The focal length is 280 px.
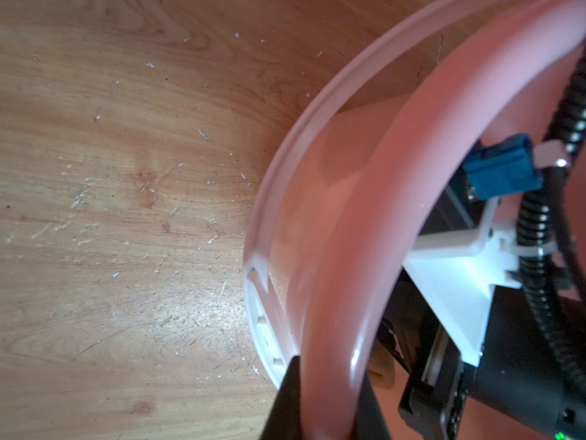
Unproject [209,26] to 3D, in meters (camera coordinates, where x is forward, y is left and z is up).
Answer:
(0.197, 0.056, 0.125)

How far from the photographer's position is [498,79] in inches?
2.25

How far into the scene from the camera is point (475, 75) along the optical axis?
58 millimetres

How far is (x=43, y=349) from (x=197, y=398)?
116 mm

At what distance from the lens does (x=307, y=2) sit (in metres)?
0.211

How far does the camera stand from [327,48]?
0.224 metres

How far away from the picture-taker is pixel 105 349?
0.746 ft

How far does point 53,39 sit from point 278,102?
0.136 metres

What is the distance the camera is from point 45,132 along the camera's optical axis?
0.612ft

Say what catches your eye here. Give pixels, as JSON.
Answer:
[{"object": "bucket", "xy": [367, 229]}]

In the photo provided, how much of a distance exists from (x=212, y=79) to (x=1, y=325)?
0.665ft

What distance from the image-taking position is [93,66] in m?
0.185

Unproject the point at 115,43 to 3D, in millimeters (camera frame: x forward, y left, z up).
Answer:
(186, 109, 103)

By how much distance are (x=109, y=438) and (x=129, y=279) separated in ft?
0.416

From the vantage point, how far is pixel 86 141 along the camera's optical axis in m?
0.193

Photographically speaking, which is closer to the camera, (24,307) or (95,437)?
(24,307)

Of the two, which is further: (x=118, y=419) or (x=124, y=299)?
(x=118, y=419)
